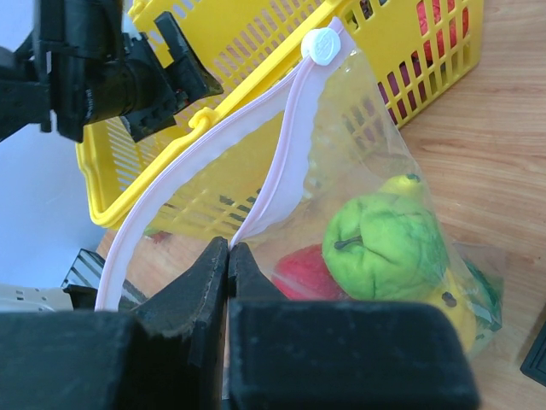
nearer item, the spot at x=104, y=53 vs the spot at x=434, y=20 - the spot at x=104, y=53
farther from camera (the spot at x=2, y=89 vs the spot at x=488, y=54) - the spot at x=488, y=54
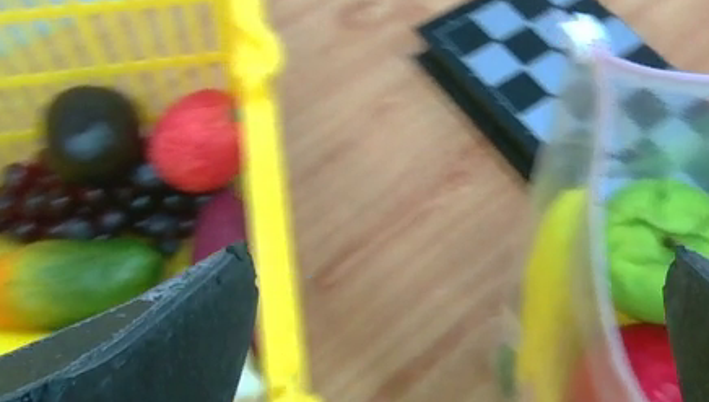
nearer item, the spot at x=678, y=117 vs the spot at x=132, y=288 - the spot at x=678, y=117
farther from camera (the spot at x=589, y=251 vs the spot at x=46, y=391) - the spot at x=589, y=251
